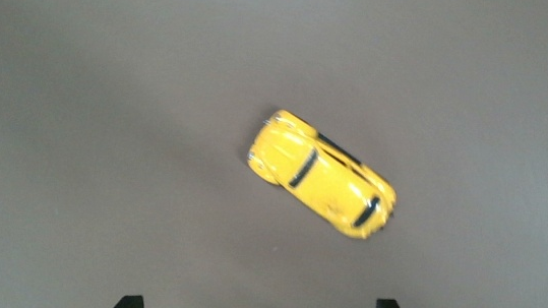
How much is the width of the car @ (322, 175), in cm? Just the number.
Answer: 4.5
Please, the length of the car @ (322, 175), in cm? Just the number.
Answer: 10.5
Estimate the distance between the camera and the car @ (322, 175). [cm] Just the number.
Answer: 24.9
